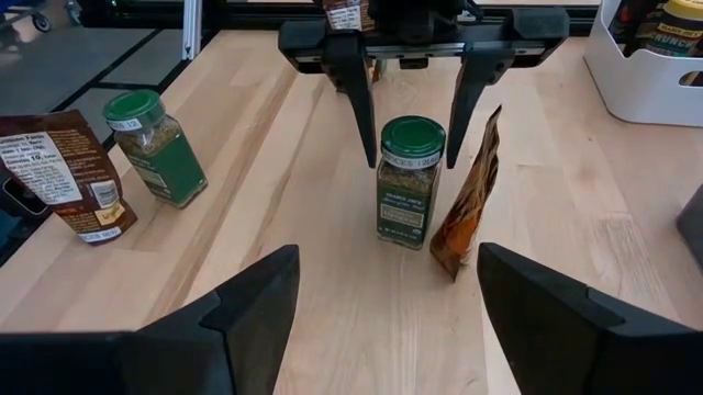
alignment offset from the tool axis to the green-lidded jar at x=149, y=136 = 181 millimetres left, 1 millimetre up
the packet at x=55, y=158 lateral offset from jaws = 251 millimetres left
